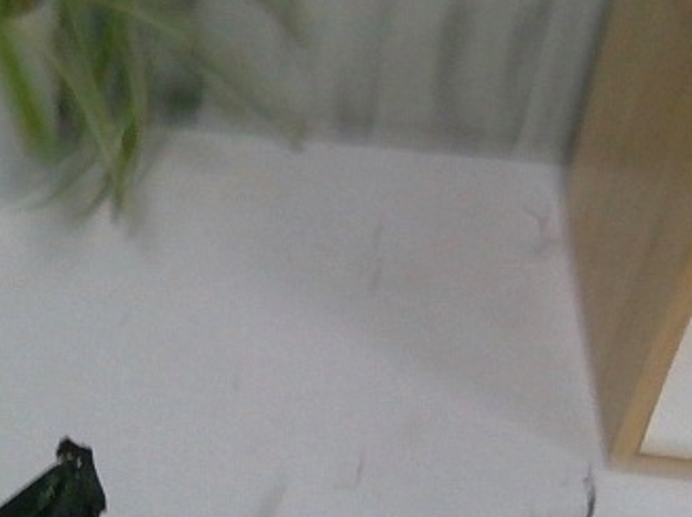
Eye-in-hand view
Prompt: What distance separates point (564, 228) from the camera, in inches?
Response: 24

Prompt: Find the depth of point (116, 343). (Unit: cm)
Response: 48

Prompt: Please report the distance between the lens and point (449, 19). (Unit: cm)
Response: 62

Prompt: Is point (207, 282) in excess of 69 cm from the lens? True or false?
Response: False

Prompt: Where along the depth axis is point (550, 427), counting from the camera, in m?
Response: 0.44

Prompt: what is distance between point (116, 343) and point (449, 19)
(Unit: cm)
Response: 34

